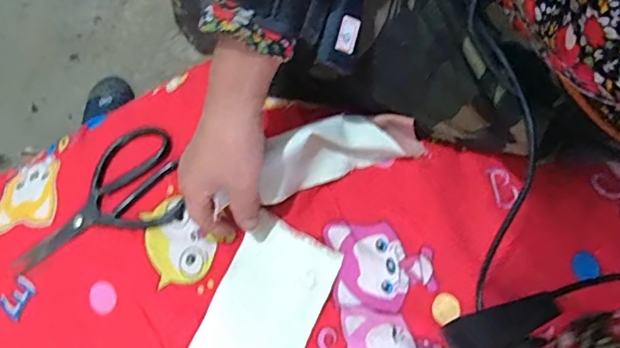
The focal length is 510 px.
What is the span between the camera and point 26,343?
42.3 cm

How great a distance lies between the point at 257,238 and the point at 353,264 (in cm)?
8.5

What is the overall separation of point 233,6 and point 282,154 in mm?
124

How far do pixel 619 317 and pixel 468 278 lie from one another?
0.141 m

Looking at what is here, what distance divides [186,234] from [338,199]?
136mm

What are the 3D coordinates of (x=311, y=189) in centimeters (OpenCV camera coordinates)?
(0.1, 1.3, 44.4)

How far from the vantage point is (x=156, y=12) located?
106.0cm

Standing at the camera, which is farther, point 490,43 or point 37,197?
point 37,197

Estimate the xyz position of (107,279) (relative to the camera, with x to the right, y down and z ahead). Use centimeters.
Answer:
(-17.3, 9.0, 43.4)

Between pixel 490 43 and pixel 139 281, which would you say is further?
pixel 139 281

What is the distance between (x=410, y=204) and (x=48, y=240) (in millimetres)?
318

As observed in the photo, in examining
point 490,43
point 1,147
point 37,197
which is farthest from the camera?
point 1,147

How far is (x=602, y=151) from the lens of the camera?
392mm

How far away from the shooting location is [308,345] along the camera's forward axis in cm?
42.2

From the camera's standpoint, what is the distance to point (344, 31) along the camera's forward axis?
0.361m

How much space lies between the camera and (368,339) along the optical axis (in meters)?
0.420

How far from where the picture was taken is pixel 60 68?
1.041 m

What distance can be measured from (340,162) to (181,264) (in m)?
0.164

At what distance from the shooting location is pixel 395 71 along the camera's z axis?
0.402 metres

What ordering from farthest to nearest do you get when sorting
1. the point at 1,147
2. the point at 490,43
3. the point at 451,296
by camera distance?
1. the point at 1,147
2. the point at 451,296
3. the point at 490,43

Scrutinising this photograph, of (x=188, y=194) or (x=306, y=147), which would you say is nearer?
(x=188, y=194)

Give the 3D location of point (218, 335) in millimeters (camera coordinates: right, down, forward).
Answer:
(-76, 134, 423)

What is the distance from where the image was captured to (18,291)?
1.420 ft
